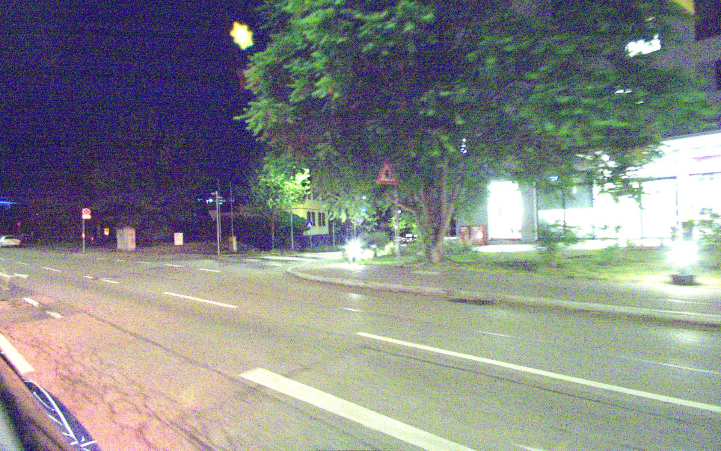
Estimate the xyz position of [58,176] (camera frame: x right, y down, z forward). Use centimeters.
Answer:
(-3429, -531, 4335)

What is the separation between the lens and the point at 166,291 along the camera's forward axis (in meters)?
9.36

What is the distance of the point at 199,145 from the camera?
99.2 feet

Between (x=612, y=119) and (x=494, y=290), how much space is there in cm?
380

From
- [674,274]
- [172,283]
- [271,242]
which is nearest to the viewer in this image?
[674,274]

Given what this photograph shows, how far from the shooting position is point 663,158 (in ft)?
35.0

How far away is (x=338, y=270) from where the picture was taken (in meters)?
12.1

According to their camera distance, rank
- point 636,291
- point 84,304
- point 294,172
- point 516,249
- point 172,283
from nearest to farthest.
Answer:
point 636,291
point 84,304
point 172,283
point 294,172
point 516,249

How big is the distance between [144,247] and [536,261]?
1081 inches

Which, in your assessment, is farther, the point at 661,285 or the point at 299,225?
the point at 299,225

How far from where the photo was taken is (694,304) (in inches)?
232

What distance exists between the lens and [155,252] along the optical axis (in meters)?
27.8

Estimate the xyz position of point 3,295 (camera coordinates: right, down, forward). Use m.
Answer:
(-8.81, 1.72, 9.40)

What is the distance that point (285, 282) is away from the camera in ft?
35.0

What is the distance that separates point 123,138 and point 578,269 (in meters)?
31.1

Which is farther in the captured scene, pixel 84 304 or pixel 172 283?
pixel 172 283

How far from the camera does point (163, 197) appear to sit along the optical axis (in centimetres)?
2769

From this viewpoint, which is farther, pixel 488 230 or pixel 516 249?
pixel 488 230

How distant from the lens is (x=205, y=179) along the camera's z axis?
30.7 m

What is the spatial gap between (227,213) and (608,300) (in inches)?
1698

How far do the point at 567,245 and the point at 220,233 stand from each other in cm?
3836

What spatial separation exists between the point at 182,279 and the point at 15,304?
14.1ft

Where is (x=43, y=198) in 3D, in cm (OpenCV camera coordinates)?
(-3517, -281, 4230)
